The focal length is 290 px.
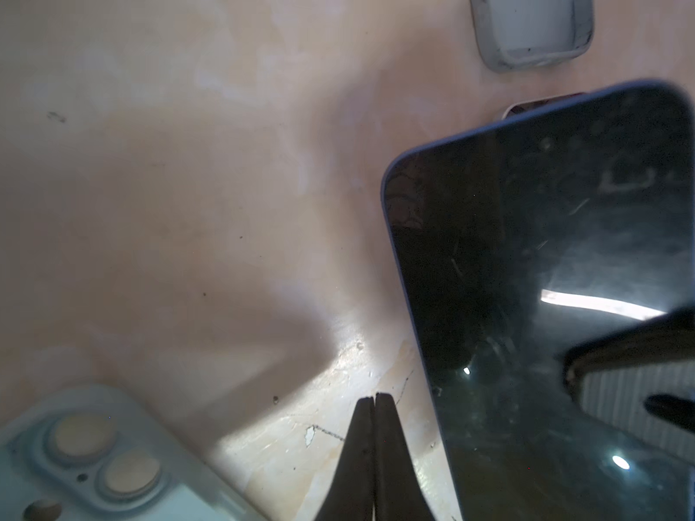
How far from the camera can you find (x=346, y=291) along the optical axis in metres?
0.116

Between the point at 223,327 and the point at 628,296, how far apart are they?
121mm

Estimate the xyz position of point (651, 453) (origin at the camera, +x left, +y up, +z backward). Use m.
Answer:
(-0.095, -0.056, -0.085)

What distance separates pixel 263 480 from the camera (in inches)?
4.50

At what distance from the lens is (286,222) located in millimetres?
104

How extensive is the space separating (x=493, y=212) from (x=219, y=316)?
0.090 m

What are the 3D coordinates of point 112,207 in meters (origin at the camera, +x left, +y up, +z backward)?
(0.065, 0.014, -0.086)

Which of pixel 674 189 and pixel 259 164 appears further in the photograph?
pixel 259 164

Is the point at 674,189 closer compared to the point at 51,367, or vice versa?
the point at 674,189

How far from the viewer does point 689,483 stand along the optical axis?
8.5cm

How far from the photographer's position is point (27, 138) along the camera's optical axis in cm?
7.8

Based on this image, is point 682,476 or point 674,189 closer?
point 674,189

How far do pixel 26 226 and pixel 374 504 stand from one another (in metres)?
0.105

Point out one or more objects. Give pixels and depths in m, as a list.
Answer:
- case [85, 460]: 0.092 m

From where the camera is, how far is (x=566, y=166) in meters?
0.068

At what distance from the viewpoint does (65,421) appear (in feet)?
0.294

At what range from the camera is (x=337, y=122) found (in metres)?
0.105

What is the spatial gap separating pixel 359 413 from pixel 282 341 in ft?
0.127
